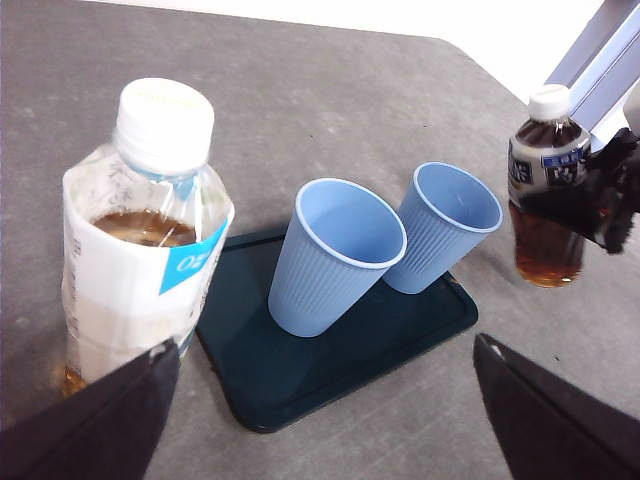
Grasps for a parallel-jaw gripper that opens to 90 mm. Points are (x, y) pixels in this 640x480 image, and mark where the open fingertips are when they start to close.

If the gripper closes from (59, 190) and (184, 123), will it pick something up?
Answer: Yes

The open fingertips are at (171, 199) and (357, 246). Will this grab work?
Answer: No

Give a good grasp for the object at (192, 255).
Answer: [[29, 158], [264, 201]]

